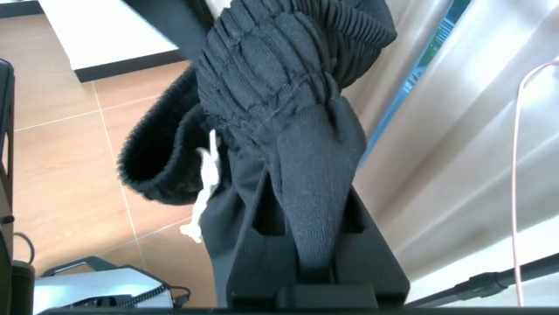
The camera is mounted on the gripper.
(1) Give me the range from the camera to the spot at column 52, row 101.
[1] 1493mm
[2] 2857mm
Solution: 1
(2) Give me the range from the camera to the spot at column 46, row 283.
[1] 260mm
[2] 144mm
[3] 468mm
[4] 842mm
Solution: 4
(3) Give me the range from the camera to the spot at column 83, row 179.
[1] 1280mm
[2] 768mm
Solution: 1
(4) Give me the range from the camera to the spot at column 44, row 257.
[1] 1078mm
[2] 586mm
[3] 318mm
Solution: 1
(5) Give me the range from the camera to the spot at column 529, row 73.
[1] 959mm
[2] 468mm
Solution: 2
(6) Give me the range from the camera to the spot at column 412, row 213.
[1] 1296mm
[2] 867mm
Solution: 2
